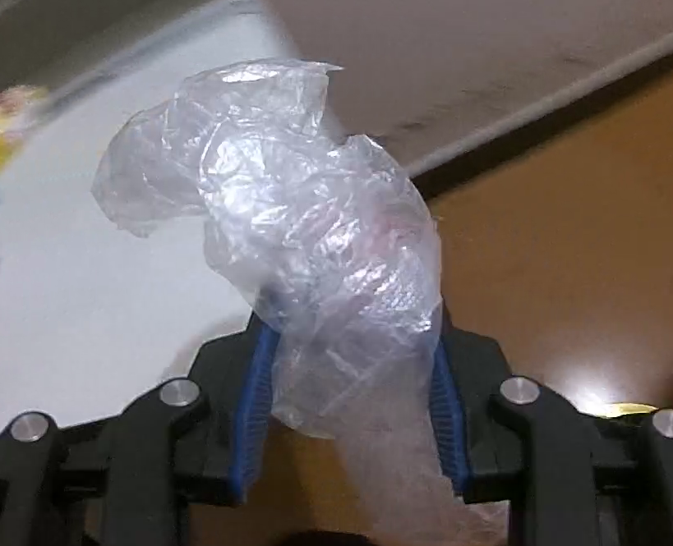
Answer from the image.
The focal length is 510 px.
Looking through the camera, the floor near [594, 230] is about 88.1 cm away.
Looking through the camera, the spot at [423, 149] is about 95.7 cm away.
Looking through the camera, the spot at [546, 306] is about 84.3 cm away.
Looking through the camera, the spot at [520, 186] is about 99.5 cm away.
Looking through the camera, the spot at [603, 332] is about 77.8 cm away.
Looking through the camera, the spot at [242, 132] is about 11.0 cm away.
As far as I can tell, the spot at [432, 25] is 75.3 cm from the camera.
